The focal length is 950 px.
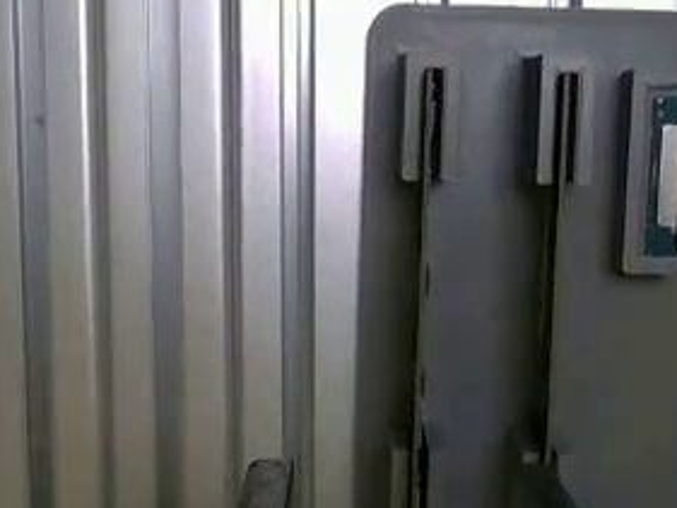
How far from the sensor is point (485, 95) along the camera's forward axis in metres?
0.273

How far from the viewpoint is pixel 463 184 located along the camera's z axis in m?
0.276

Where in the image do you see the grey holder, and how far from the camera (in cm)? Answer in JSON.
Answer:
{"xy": [642, 396], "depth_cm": 28.4}

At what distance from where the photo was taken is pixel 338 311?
0.286 metres

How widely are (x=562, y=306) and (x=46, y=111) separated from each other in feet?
0.537

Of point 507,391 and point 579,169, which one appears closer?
point 579,169

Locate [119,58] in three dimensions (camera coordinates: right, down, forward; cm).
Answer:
(-6.5, -5.8, 27.9)

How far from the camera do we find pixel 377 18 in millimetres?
272

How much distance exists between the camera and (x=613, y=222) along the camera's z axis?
0.909 ft

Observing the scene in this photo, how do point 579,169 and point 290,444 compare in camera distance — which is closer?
point 579,169

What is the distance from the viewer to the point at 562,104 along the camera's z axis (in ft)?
0.818

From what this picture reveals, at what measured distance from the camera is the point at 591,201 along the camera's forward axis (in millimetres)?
276

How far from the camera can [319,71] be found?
0.912 ft

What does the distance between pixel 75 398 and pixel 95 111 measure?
0.288ft

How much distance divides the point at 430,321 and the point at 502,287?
2.3 centimetres

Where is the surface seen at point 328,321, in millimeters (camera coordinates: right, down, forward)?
(-3, 20, 287)
